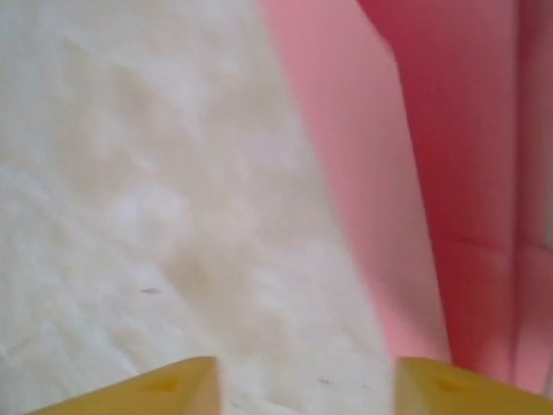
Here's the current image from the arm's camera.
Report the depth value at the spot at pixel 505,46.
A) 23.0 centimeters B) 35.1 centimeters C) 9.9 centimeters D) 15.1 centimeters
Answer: C
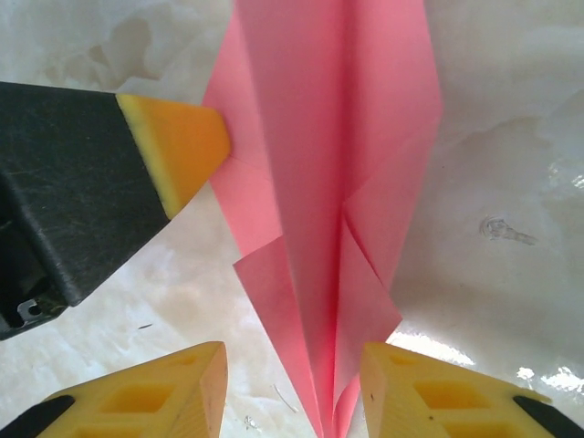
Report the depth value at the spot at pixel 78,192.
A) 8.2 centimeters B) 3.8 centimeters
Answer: A
